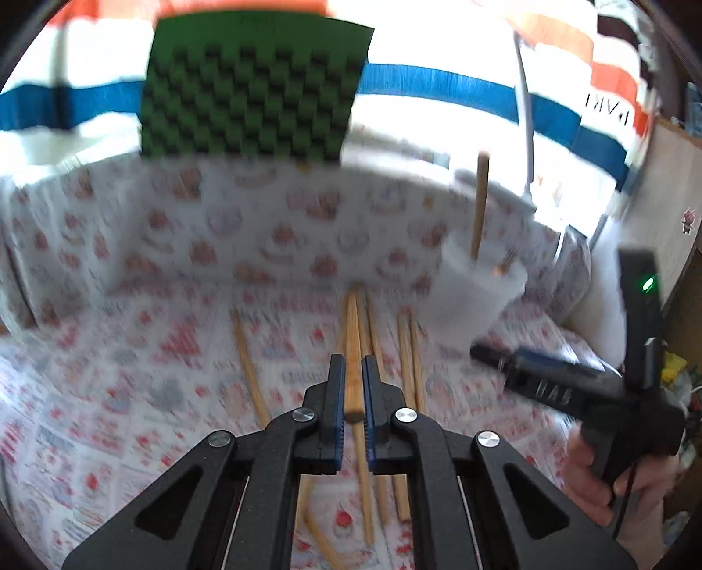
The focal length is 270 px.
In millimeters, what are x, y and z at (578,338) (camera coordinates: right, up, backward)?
(421, -84, -358)

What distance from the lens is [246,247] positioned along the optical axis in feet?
0.840

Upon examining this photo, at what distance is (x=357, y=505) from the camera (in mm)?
135

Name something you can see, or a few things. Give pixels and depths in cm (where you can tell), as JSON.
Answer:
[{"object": "cup", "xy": [478, 298], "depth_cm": 23.1}, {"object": "bamboo chopstick", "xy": [352, 333]}]

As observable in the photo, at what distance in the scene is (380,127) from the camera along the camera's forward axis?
30.9cm

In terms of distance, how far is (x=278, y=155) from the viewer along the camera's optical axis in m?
0.189

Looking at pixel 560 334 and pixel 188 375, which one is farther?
pixel 560 334

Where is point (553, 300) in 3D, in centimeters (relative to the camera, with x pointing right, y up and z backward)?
(44.0, -1.5, -46.0)

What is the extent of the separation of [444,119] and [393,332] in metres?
0.305

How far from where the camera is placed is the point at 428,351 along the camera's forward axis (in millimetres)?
269

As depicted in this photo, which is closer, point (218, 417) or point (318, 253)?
point (218, 417)

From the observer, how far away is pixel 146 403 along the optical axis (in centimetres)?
14.9

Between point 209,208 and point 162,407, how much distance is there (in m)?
0.178

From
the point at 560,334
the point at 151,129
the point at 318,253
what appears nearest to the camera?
the point at 151,129

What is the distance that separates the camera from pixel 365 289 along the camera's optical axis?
328 millimetres

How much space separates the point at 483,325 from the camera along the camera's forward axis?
0.847ft

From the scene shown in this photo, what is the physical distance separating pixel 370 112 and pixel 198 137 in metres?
0.231

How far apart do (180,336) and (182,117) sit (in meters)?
0.186
